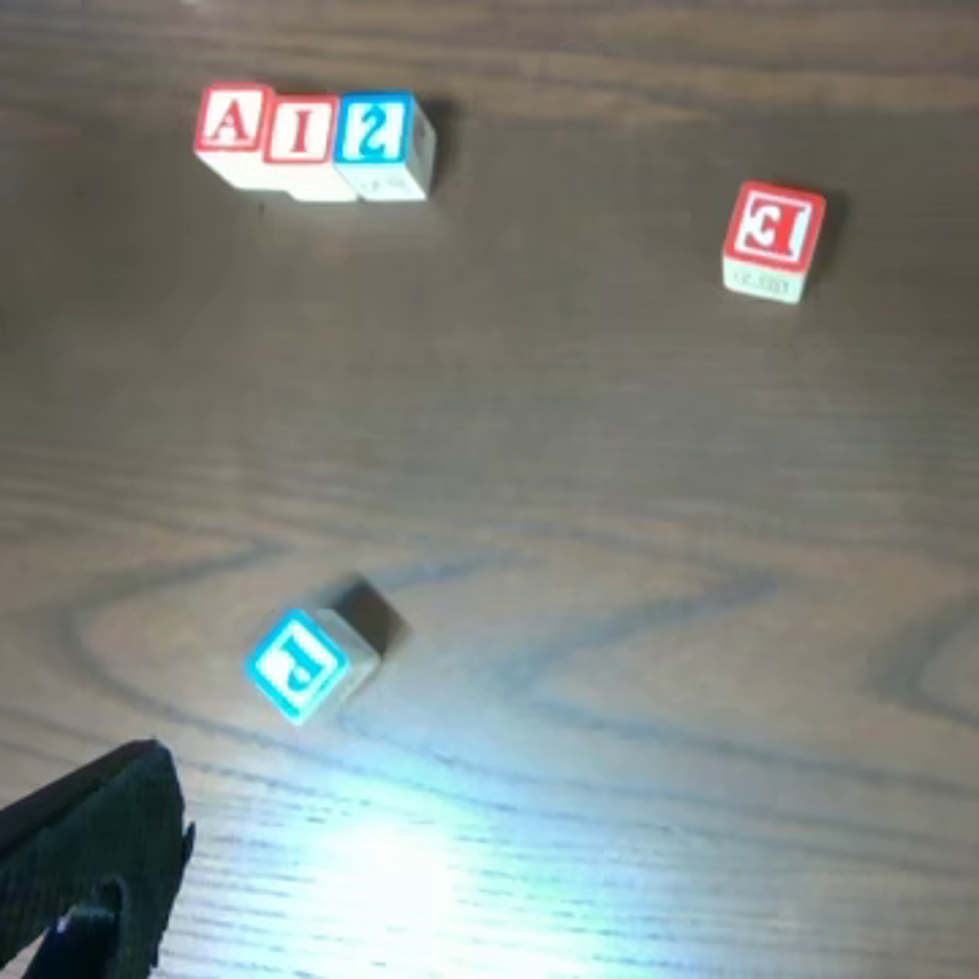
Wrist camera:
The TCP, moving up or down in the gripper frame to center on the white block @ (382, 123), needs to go 5.8 centimeters up.
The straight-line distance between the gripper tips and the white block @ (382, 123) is 30.9 centimeters.
